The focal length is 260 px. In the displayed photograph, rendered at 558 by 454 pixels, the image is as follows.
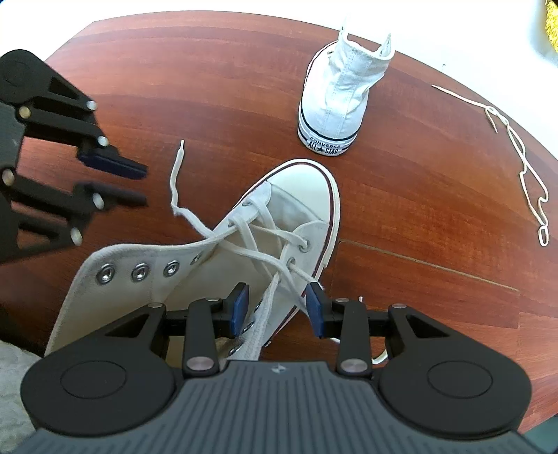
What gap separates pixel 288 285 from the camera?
14.9 centimetres

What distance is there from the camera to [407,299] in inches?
8.92

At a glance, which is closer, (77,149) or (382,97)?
(77,149)

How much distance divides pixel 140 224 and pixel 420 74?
55.4cm

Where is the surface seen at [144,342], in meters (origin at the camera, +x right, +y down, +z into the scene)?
(-0.037, 0.032, 0.061)

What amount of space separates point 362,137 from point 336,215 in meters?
0.145

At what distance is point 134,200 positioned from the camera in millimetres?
168

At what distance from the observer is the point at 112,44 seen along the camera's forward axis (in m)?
0.372

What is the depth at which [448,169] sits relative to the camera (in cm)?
30.6

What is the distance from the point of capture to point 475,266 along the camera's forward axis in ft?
0.818

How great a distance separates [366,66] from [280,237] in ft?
0.526

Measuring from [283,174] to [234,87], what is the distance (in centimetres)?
19.1

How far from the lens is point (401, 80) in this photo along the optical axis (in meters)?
0.383

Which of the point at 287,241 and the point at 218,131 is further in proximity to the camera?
the point at 218,131

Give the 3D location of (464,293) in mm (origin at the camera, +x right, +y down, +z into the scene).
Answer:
(212, 77, 234)

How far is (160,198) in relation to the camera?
0.794 ft

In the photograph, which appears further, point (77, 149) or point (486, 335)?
point (486, 335)
